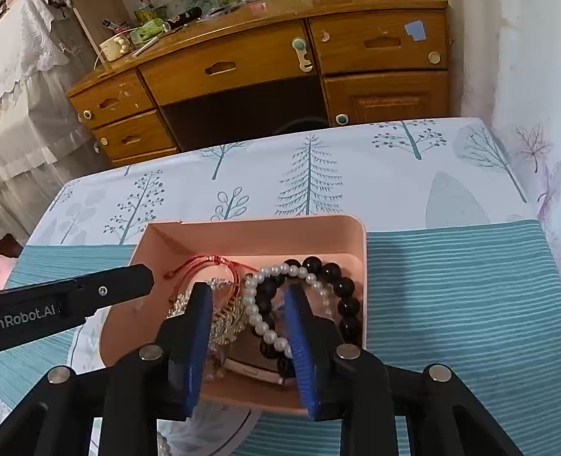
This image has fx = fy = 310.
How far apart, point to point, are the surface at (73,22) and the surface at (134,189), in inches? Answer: 42.9
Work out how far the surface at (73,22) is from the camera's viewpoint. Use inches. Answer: 32.5
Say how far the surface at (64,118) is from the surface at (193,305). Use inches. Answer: 48.5
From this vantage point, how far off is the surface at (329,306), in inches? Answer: 8.1
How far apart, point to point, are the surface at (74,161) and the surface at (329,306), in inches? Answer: 47.4
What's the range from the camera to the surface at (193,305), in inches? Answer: 4.0
